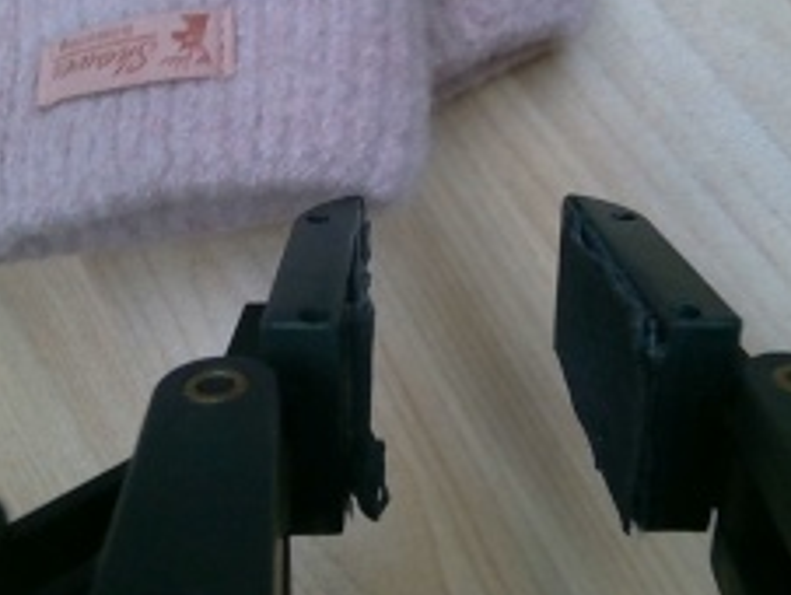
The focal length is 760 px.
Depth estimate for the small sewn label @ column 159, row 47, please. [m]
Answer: 0.106 metres or so.
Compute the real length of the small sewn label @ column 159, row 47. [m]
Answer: Looks like 0.028 metres.
